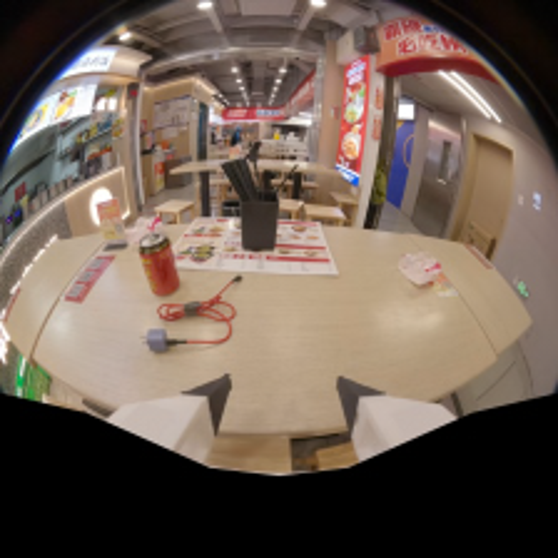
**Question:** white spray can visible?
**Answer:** no

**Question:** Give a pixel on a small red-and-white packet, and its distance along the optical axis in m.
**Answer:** (419, 267), 0.47 meters

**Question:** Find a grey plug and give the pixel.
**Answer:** (158, 340)

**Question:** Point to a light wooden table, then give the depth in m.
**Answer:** (374, 330), 0.35 meters

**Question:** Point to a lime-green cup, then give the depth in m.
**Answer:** I can't answer that: there isn't a lime-green cup in the photo.

